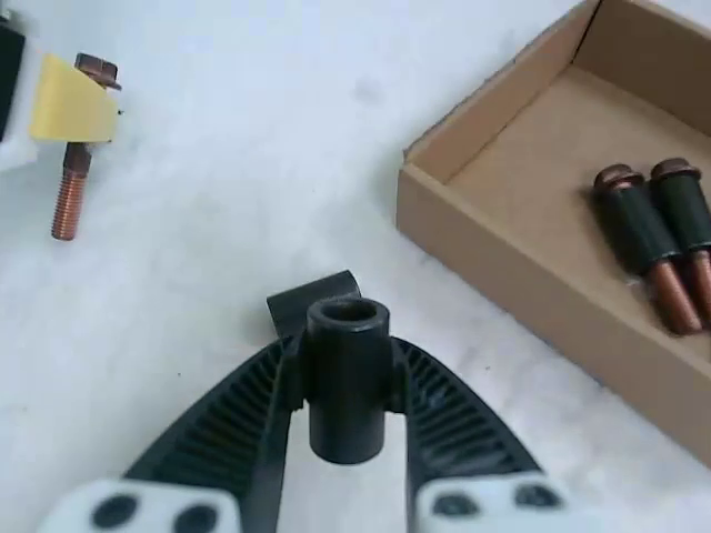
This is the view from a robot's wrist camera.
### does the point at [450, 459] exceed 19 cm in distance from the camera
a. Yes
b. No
b. No

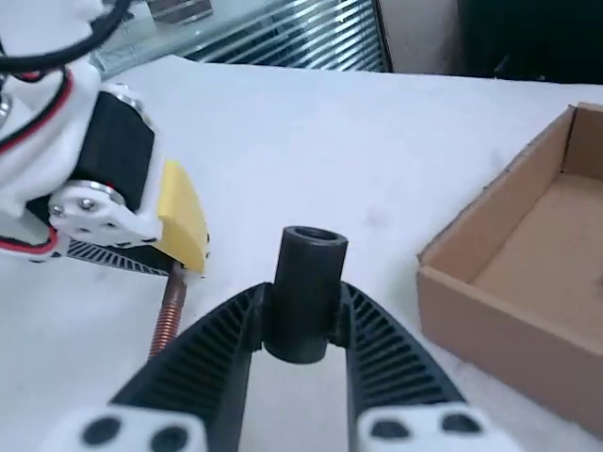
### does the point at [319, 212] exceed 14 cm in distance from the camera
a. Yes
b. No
a. Yes

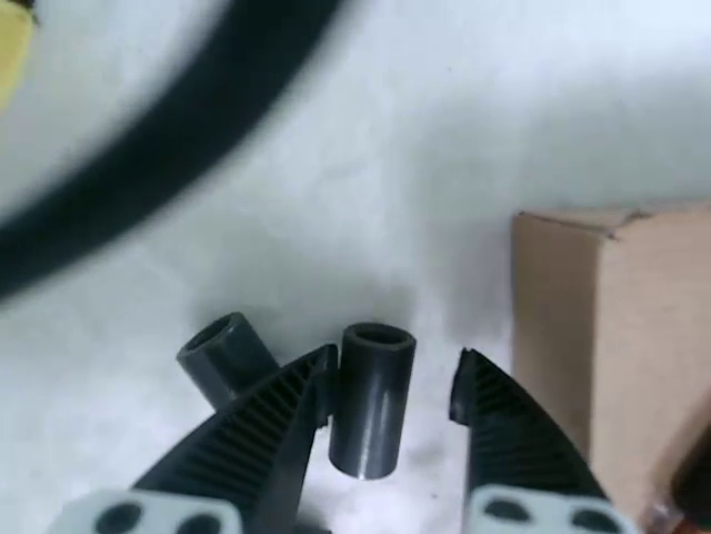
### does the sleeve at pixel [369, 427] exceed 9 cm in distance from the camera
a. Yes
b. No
a. Yes

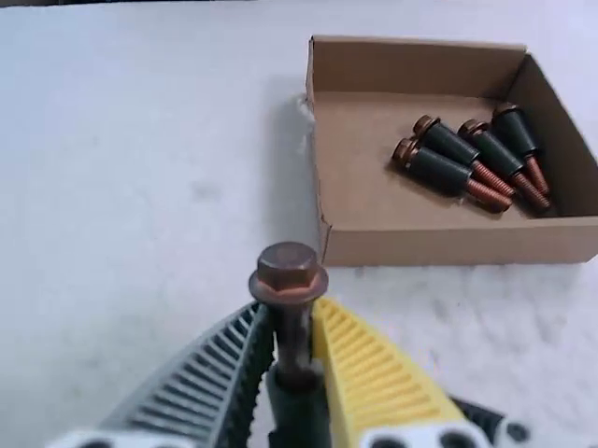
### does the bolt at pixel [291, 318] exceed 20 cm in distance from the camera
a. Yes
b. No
b. No

